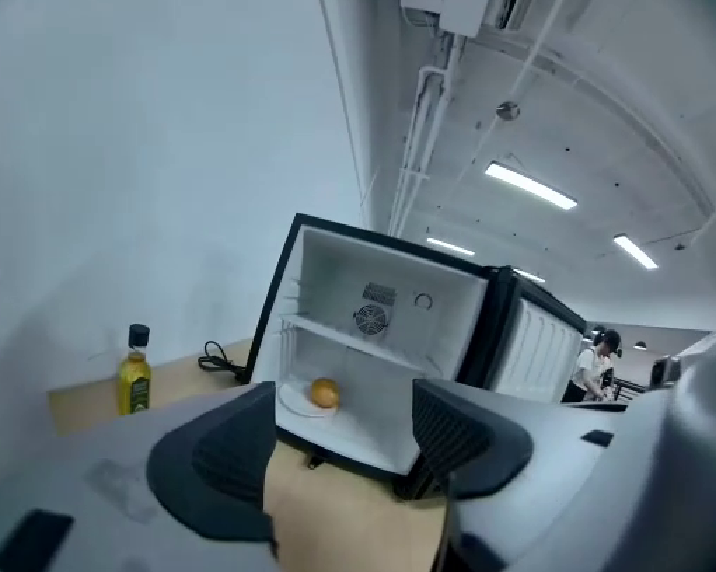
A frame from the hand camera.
Prompt: Is the point at (311, 361) or is the point at (353, 436) the farther one from the camera?
(1) the point at (311, 361)
(2) the point at (353, 436)
Response: (1)

Prompt: Which of these is closer to the viewer: the point at (269, 279) or the point at (258, 185)?
(1) the point at (269, 279)
(2) the point at (258, 185)
Response: (2)

Prompt: What depth would a depth sensor at the camera report for the point at (355, 129)?
(1) 35.2 cm
(2) 65.2 cm
(3) 120.8 cm
(4) 223.9 cm
Response: (3)

Prompt: I need to know which is nearer the camera, the point at (194, 310) or the point at (332, 125).
(1) the point at (332, 125)
(2) the point at (194, 310)
Response: (2)

